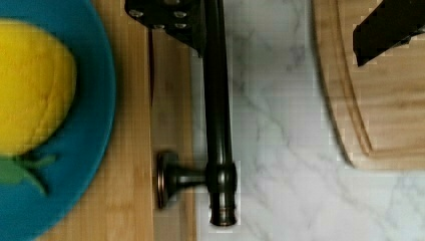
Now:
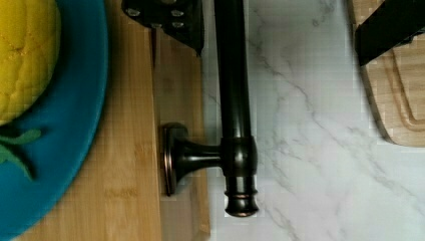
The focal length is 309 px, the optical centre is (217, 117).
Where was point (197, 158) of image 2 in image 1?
[186, 179]
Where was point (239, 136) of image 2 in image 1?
[221, 162]
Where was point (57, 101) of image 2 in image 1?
[71, 131]
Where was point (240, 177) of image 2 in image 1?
[222, 193]
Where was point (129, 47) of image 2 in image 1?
[132, 89]
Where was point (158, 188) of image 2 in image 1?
[152, 204]
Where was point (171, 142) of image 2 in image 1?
[164, 165]
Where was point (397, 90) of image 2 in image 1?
[357, 124]
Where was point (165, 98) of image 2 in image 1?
[160, 129]
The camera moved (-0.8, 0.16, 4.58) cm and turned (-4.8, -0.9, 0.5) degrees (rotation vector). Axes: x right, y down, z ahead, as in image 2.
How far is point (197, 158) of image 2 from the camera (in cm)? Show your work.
Same point in image 1: (186, 179)
Lens distortion: small
With the camera's turn undone = (186, 179) rotated by (4.8, 0.9, -0.5) degrees = (192, 153)
Parallax in x = 192 − 197 = -5 px, too small to triangulate
Depth ≈ 22.5 cm
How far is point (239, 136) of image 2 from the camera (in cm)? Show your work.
Same point in image 1: (221, 162)
Lens distortion: small
With the camera's turn undone = (221, 162) rotated by (4.8, 0.9, -0.5) degrees = (226, 136)
Parallax in x = 226 − 239 = -13 px
Pixels from centre = 226 − 217 = 9 px
Depth = (focal length × move right − pixels from centre × move ahead) ÷ parallax = (309 × (-0.8) − 9 × 4.58) ÷ (-13) = (-247.2 − 41.22) ÷ (-13) = -288.42 ÷ (-13) = 22.2 cm
